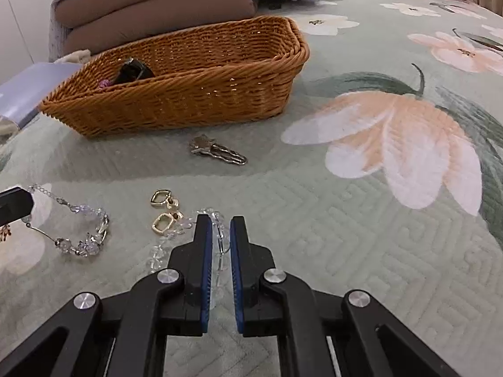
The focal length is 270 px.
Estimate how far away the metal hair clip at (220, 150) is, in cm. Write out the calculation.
Real size ≈ 5.1 cm
Opposite edges: (189, 142), (245, 157)
Apparent size = √((245 - 189)² + (157 - 142)²) = 58 px
Distance from the camera = focal length · real size / apparent size = 270 · 5.1 / 58 = 23.7 cm
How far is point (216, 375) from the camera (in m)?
0.097
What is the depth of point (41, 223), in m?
0.204
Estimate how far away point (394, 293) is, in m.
0.106
